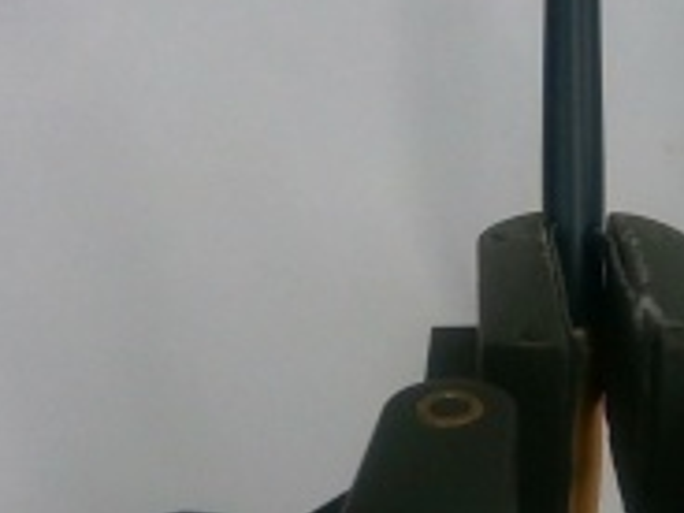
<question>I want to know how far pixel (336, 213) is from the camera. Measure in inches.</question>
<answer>About 7.1in</answer>
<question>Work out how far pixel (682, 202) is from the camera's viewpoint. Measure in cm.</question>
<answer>About 16.2cm</answer>
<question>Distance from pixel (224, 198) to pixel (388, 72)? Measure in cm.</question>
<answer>About 4.6cm</answer>
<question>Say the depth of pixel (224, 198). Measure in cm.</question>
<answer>About 18.8cm</answer>
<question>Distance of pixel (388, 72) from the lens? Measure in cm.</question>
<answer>About 19.0cm</answer>
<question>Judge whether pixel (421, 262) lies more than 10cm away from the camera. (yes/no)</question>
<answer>Yes</answer>
